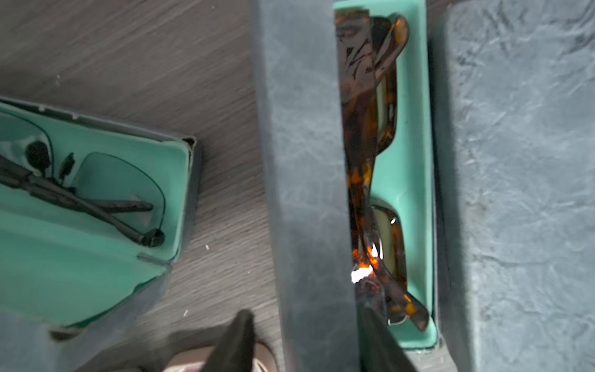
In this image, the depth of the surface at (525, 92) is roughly 9.7cm.
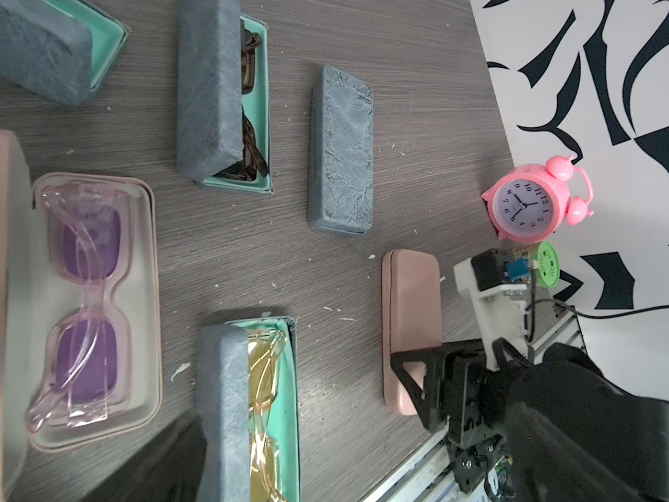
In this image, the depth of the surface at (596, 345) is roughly 59.2cm.
